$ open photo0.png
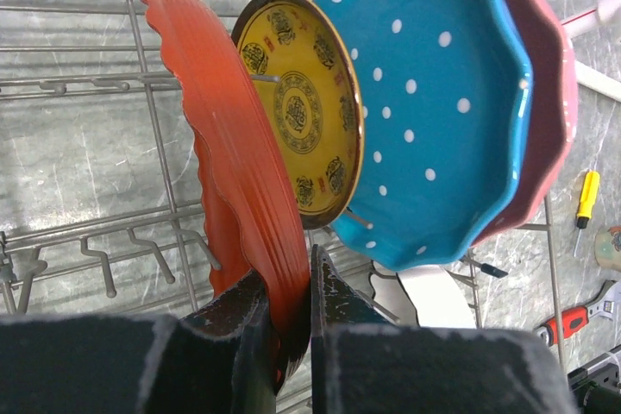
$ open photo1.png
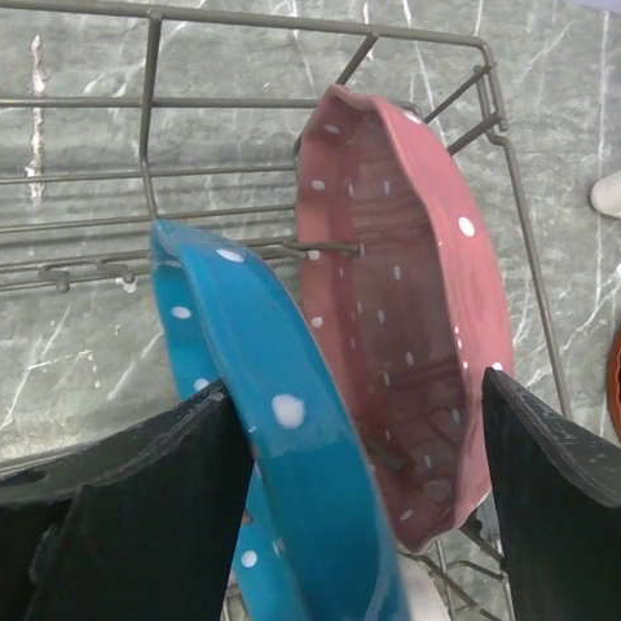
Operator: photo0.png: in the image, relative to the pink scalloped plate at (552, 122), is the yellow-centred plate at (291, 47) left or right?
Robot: left
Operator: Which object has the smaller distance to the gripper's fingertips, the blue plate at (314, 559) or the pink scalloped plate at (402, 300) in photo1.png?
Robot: blue plate
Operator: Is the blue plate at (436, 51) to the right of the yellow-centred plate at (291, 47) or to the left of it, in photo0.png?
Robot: right
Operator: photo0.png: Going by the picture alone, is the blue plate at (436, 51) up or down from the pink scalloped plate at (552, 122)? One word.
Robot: up
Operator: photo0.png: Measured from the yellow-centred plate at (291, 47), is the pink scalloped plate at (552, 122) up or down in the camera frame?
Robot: down
